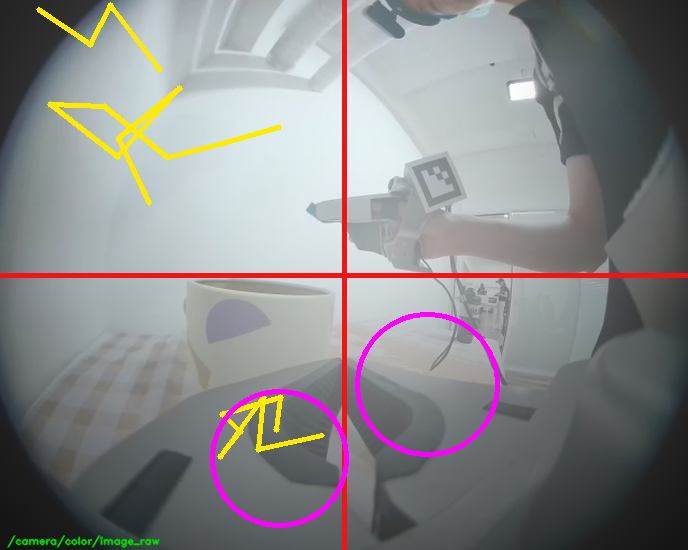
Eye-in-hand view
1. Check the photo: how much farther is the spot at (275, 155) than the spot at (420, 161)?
About 310 mm
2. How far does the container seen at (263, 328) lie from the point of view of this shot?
About 112 mm
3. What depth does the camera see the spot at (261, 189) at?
About 452 mm
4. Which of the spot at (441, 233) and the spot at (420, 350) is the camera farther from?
The spot at (420, 350)
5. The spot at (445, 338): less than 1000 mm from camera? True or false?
True
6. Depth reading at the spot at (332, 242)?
About 660 mm
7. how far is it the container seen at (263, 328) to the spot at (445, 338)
About 722 mm
